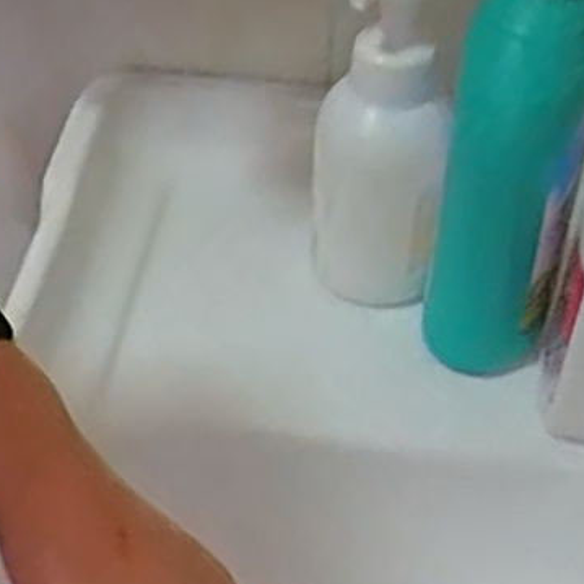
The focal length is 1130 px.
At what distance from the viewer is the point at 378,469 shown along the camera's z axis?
0.626m

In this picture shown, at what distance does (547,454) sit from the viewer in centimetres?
58.7

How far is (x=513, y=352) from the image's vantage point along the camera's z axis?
656mm

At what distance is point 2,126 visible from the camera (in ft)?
2.599

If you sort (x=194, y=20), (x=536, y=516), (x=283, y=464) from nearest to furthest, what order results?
(x=536, y=516) → (x=283, y=464) → (x=194, y=20)

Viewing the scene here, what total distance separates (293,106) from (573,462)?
0.994 feet

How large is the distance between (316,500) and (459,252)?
0.167 m

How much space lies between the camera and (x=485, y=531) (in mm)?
594

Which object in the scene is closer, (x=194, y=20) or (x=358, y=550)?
(x=358, y=550)

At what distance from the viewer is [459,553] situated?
60.2 cm

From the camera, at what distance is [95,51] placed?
780 millimetres

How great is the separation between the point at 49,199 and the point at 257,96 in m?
0.152

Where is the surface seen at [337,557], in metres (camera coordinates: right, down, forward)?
(0.026, 0.151, 0.637)

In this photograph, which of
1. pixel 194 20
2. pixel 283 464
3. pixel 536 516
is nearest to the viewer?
pixel 536 516

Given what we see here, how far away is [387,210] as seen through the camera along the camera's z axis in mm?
640

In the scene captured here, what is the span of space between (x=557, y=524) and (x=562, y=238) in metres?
0.149

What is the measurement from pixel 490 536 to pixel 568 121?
215mm

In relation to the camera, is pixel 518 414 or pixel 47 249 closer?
pixel 518 414

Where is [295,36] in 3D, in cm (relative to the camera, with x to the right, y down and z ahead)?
(0.2, -16.6, 75.8)

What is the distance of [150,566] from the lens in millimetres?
370

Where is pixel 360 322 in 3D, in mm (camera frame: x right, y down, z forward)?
(41, 19, 682)

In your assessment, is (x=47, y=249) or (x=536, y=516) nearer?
(x=536, y=516)

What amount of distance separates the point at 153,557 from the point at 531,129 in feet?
1.051
